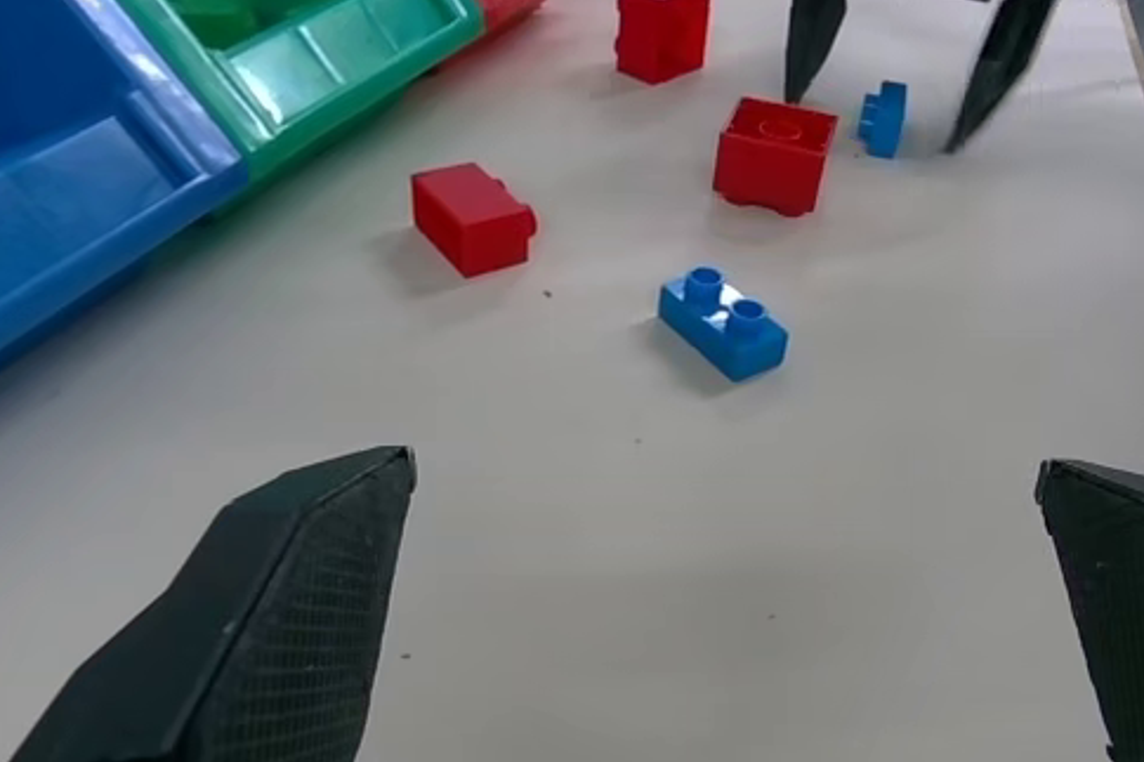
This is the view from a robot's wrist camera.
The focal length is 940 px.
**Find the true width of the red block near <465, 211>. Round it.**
Around 2 cm across.

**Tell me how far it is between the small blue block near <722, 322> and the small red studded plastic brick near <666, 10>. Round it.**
Somewhere around 16 cm.

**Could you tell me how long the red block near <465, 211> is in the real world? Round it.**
That's around 3 cm.

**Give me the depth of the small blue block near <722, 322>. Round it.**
Approximately 21 cm.

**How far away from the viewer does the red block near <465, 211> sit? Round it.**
It's 23 cm away.

